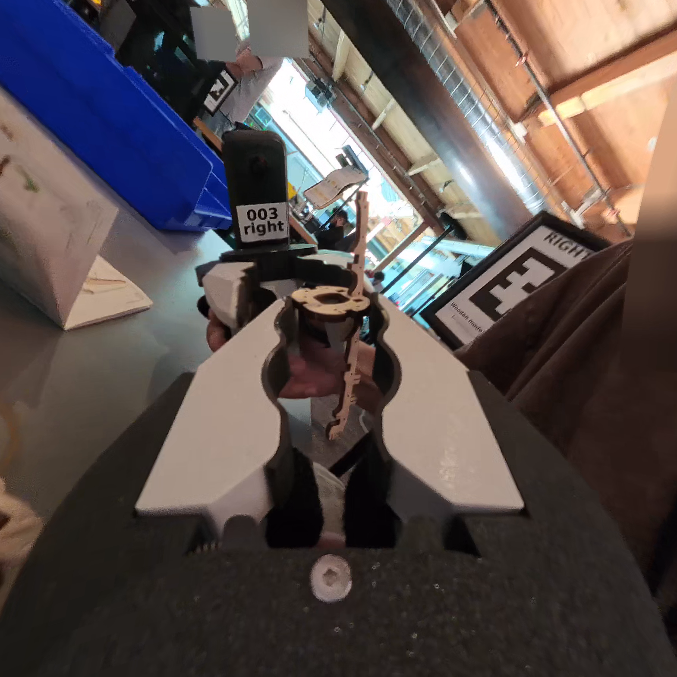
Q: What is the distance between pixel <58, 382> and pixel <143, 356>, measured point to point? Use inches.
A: 2.4 inches
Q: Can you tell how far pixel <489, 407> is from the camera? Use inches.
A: 3.3 inches
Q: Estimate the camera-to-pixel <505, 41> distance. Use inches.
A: 133.4 inches
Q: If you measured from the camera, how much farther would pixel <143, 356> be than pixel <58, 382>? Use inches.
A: 2.4 inches
